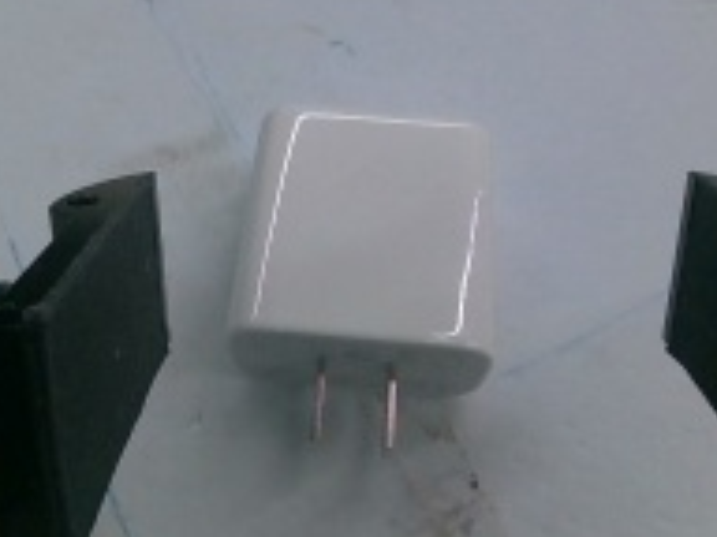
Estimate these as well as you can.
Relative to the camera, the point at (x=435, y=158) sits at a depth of 6 inches.
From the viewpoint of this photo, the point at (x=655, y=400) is 7 inches away.
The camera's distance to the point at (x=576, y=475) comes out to 6 inches.
